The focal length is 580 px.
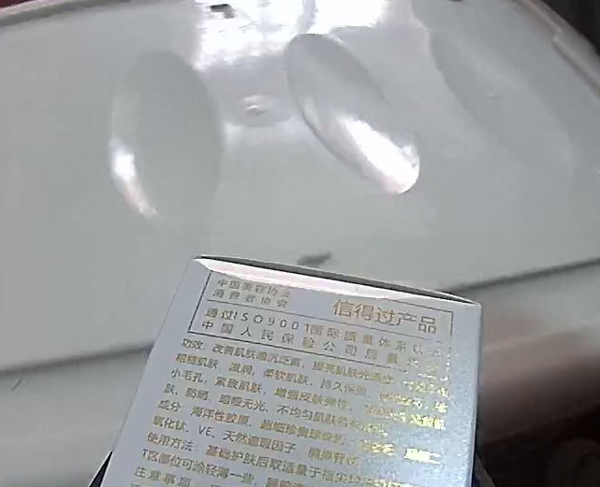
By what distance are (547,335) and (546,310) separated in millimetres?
15

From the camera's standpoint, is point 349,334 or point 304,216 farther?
point 304,216

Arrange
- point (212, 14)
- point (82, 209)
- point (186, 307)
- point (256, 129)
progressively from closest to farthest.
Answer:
point (186, 307) → point (82, 209) → point (256, 129) → point (212, 14)

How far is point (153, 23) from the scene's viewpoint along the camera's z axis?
1.447ft

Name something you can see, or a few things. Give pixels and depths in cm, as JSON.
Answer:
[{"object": "pale blue box", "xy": [304, 433], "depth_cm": 10.0}]

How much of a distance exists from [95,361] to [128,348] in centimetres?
1.6

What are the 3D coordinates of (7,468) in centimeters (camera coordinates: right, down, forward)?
(-11.8, 8.7, 19.5)

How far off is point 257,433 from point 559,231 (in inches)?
10.44

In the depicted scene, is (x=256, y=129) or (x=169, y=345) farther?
(x=256, y=129)

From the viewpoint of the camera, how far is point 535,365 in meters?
0.24

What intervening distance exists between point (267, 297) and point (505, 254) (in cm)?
20.7

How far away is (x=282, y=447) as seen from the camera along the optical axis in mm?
98

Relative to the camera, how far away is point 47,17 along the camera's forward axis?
1.474ft

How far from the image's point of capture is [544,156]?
0.36m

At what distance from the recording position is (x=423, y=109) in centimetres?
37.9

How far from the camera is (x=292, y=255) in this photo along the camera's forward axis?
0.928ft

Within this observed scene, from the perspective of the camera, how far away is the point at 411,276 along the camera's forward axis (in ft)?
0.91

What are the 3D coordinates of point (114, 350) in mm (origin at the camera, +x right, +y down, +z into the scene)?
(-81, 45, 238)
